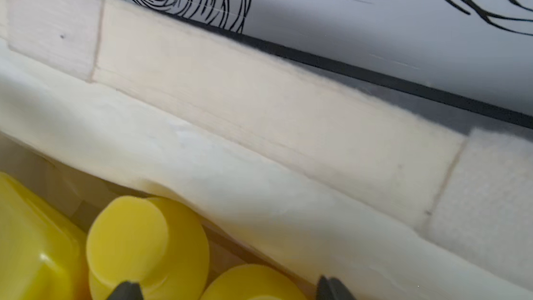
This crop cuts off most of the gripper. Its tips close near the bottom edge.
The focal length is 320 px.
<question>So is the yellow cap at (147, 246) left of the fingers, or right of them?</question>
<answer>Left</answer>
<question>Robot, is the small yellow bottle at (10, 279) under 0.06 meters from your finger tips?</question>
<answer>No</answer>
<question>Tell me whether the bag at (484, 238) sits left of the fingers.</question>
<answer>No</answer>
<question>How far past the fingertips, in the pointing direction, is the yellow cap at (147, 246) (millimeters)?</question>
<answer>Approx. 15 millimeters</answer>
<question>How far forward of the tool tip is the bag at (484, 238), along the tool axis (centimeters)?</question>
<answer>Approx. 0.7 centimeters</answer>
